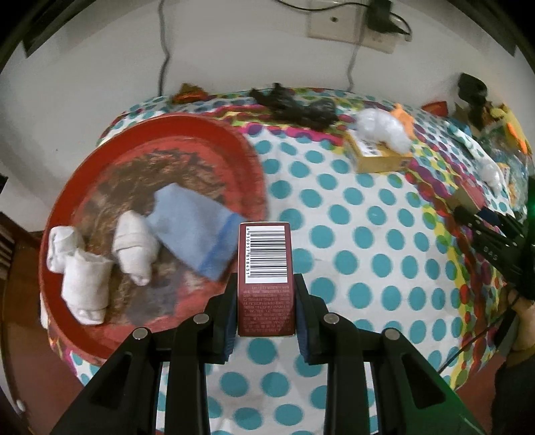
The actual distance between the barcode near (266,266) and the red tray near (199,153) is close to 21.2 cm.
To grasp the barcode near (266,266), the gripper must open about 2.0 cm.
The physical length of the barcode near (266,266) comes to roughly 2.9 cm.
